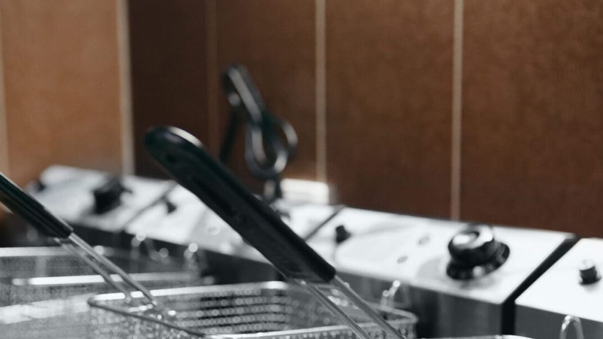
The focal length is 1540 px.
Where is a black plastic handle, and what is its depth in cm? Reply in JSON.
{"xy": [236, 205], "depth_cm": 74.8}
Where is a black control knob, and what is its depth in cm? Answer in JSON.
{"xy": [475, 252], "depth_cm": 103.9}
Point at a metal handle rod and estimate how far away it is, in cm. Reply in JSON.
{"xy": [24, 206], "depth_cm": 90.5}
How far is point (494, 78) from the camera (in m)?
1.21
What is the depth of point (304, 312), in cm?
114.9
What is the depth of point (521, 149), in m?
1.20
